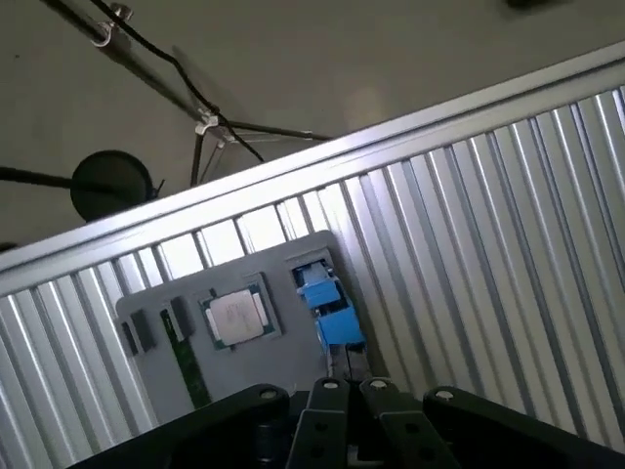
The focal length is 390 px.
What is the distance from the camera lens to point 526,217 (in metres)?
0.348

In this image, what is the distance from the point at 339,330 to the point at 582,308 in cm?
28.1

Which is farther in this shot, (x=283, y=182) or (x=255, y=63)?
(x=255, y=63)

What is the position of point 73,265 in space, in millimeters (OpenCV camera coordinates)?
(-214, 23, 344)

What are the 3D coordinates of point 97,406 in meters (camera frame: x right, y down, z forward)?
(-0.194, 0.151, 0.345)

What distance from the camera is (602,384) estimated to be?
350 millimetres

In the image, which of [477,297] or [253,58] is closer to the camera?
[477,297]

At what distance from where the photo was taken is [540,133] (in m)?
0.349

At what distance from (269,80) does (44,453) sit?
1.020 meters

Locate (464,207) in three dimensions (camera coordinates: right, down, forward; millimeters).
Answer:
(138, -29, 349)

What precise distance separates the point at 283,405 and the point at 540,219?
331 mm

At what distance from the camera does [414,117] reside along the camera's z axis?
34.4 centimetres

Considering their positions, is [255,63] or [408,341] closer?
[408,341]

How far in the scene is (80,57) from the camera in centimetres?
110.5

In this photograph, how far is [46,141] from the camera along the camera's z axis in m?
1.102

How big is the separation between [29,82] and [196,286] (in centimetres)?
115.4

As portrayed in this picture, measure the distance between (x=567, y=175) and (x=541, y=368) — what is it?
17.8 cm

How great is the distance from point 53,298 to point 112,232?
0.081m

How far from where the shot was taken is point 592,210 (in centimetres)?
34.8

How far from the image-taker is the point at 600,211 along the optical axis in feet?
1.142

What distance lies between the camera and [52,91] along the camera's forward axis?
110.2cm
